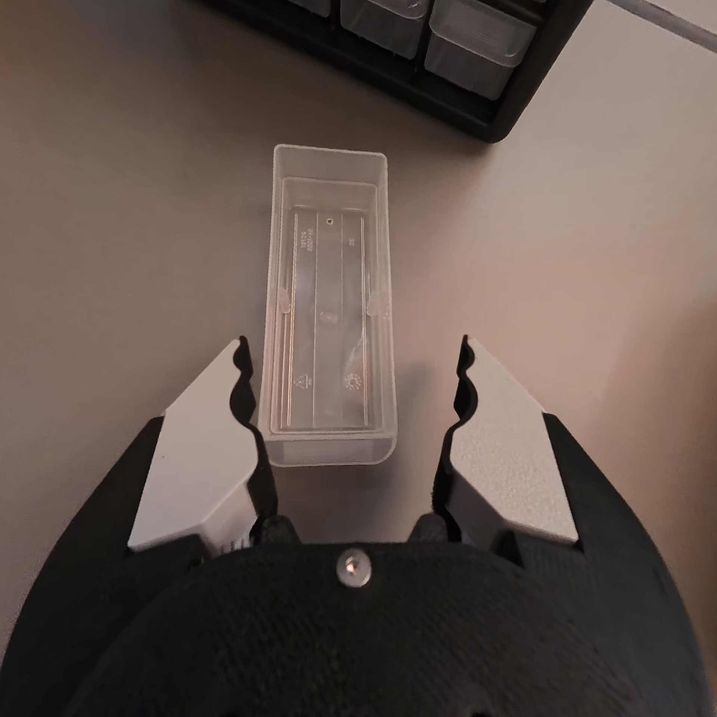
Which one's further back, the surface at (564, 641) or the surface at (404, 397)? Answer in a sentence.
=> Between the surface at (564, 641) and the surface at (404, 397), the one lying at greater depth is the surface at (404, 397).
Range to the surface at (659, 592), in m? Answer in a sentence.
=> The surface at (659, 592) is at a depth of 0.051 m.
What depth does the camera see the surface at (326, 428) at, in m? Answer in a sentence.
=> From the viewpoint of this photo, the surface at (326, 428) is 0.157 m away.
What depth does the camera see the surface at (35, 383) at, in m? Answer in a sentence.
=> The surface at (35, 383) lies at roughly 0.146 m from the camera.
